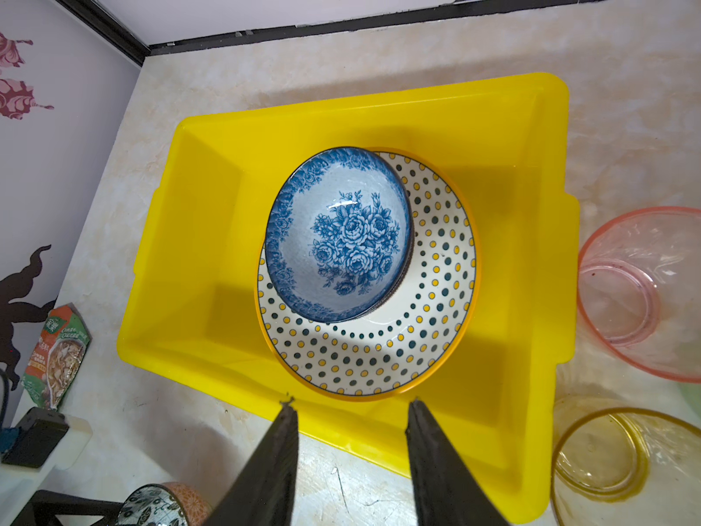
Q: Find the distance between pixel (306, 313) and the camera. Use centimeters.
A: about 20.8 centimeters
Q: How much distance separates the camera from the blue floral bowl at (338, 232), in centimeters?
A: about 25.7 centimeters
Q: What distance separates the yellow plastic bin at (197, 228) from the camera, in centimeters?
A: about 35.0 centimeters
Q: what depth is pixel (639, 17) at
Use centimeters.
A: about 25.5 centimeters
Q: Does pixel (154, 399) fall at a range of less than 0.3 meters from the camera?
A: no
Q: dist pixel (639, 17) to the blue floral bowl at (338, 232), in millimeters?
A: about 325 millimeters
